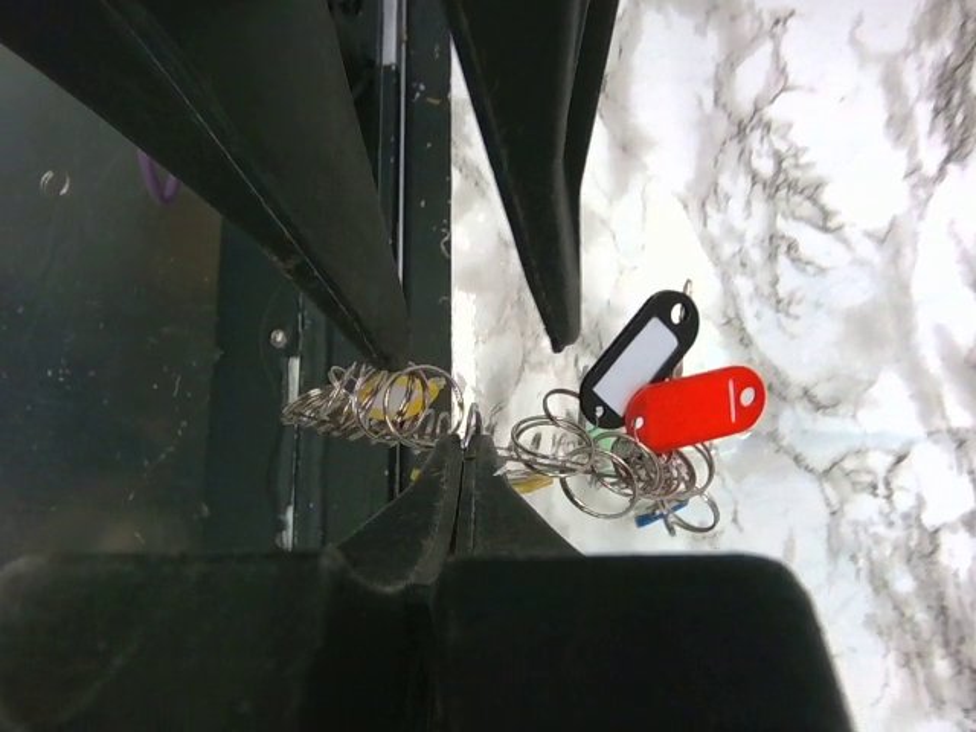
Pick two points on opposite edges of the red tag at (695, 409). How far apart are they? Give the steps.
Actual size ≈ 2.0 cm
Edge pixels: (687, 377), (703, 440)
Size in pixels = √((703 − 687)² + (440 − 377)²) = 65 px
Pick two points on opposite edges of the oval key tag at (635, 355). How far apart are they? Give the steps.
Actual size ≈ 1.9 cm
Edge pixels: (616, 338), (662, 379)
Size in pixels = √((662 − 616)² + (379 − 338)²) = 62 px
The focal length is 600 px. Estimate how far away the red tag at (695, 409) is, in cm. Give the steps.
Depth = focal length × actual size / size in pixels = 600 × 2.0 / 65 = 18.5 cm
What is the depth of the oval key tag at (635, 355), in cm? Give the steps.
Depth = focal length × actual size / size in pixels = 600 × 1.9 / 62 = 18.4 cm
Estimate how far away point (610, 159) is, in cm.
37.5
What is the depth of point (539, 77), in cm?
7.2
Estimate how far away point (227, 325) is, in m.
0.40
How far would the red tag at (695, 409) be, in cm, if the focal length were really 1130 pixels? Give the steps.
Depth = focal length × actual size / size in pixels = 1130 × 2.0 / 65 = 34.8 cm
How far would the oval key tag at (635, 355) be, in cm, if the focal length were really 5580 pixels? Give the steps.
Depth = focal length × actual size / size in pixels = 5580 × 1.9 / 62 = 171.0 cm
